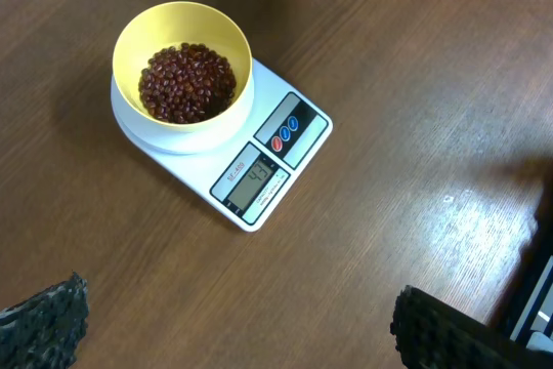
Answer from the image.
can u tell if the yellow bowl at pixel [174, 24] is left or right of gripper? I'm going with left.
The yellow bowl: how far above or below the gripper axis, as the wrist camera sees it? The yellow bowl is 7.1 cm up.
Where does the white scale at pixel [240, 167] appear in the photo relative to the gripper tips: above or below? In the photo, the white scale at pixel [240, 167] is above the gripper tips.
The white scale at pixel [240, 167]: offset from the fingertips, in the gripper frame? Move the gripper 0.6 cm to the left, 6.0 cm down and 23.9 cm forward.
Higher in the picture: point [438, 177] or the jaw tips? Point [438, 177] is higher in the picture.
